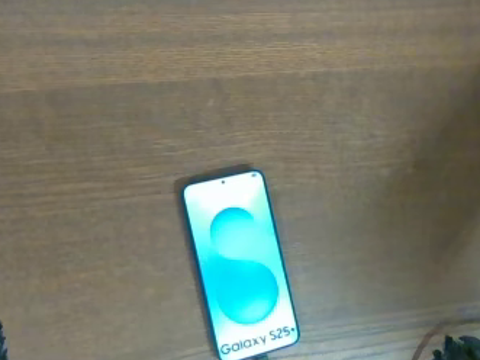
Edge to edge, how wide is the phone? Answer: Approximately 74mm.
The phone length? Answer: Approximately 156mm.
